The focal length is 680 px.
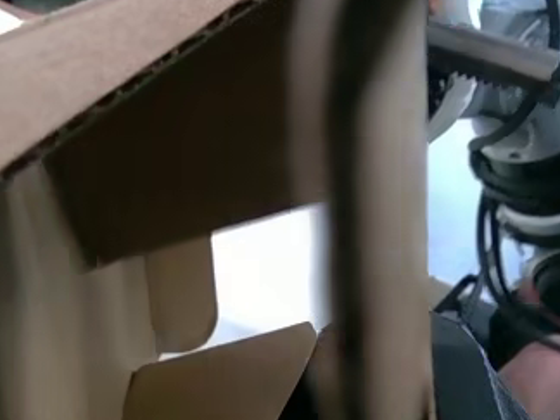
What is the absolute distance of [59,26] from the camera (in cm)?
5.8

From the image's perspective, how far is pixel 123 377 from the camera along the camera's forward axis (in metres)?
0.15

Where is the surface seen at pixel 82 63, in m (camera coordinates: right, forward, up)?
(-0.015, 0.055, 0.011)

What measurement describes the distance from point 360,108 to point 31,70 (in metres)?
0.03

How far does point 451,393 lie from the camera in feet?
0.23

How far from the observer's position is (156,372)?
0.16 m

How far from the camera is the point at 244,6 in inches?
2.53

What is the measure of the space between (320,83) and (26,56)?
24 mm

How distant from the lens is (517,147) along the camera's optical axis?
301mm

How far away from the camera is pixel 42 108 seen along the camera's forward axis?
0.05m

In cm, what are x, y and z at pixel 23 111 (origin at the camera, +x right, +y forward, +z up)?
(-1.9, 5.2, 0.7)

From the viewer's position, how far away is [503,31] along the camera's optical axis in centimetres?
25.9

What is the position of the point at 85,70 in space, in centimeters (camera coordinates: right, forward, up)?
(-1.5, 5.4, 1.1)

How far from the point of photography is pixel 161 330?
0.19 metres
